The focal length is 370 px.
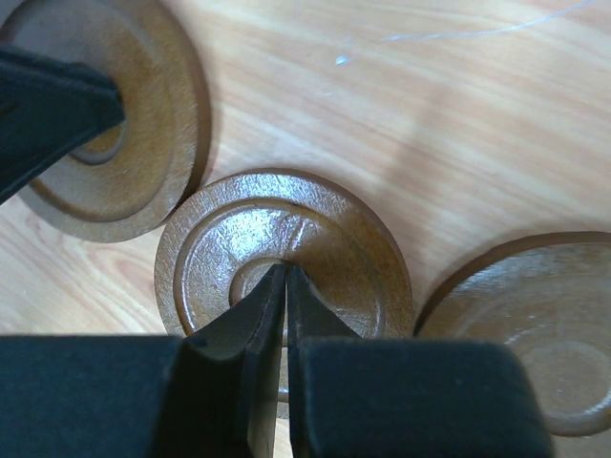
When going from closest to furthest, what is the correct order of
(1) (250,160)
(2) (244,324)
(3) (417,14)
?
(2) (244,324)
(3) (417,14)
(1) (250,160)

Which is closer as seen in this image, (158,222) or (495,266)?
(495,266)

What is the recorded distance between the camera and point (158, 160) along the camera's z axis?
0.483ft

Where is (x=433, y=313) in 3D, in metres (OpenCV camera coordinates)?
(0.048, 0.032, 0.134)

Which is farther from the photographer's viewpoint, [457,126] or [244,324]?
[457,126]

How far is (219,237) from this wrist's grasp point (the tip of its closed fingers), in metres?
0.03

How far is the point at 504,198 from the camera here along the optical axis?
0.415ft

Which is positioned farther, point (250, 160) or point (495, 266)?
point (250, 160)

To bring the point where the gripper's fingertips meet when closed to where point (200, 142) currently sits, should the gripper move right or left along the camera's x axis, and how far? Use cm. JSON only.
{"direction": "left", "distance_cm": 3.3}

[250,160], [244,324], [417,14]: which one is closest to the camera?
[244,324]

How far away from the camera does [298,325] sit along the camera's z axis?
0.283 ft

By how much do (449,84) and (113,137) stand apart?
0.426 ft

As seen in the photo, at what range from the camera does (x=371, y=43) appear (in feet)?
0.41

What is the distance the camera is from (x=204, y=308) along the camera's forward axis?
16.2 cm

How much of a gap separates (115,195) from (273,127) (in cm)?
7.5

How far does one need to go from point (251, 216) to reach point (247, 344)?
7.8 centimetres

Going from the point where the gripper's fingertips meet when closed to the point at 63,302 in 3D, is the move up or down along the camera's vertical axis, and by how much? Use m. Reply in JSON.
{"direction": "down", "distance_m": 0.022}

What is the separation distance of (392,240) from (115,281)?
0.14 meters

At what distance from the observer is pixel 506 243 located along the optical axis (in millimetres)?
130

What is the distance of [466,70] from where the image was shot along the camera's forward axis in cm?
11.9

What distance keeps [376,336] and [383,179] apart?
6.0 centimetres

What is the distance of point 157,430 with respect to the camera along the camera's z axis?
0.096 feet

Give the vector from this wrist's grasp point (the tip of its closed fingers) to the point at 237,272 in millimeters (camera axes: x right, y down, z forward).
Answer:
(-21, -1, 5)

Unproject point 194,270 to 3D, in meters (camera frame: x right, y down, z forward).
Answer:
(-0.046, 0.019, 0.157)

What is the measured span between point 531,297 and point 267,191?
0.10 m

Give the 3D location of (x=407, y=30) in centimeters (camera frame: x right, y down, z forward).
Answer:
(3.4, -6.4, 12.1)

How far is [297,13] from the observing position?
0.13 meters
